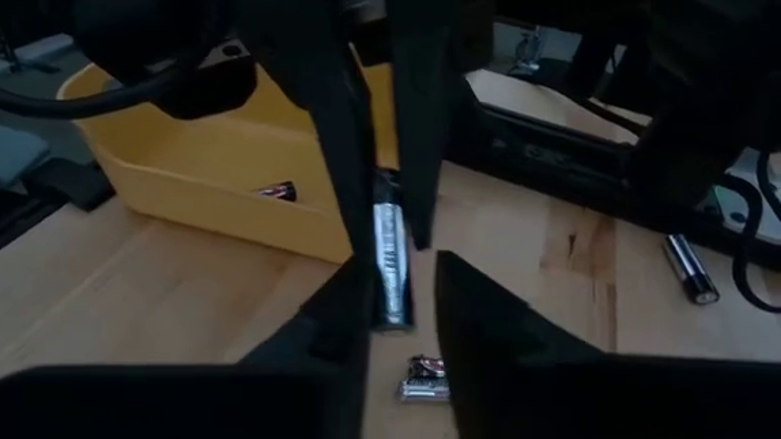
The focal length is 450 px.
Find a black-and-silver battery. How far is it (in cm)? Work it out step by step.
Pixel: (697, 284)
Opposite edges: (668, 235), (708, 303)
Apparent span = √((708 - 668)² + (303 - 235)²) = 79 px
Actual span ≈ 4.9 cm
Distance from the camera = focal length × actual span / apparent span = 450 × 4.9 / 79 = 27.9 cm
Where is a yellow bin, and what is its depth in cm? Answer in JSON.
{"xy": [256, 140], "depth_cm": 34.7}
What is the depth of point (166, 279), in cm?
24.9
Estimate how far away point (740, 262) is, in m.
0.284
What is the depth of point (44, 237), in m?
0.264
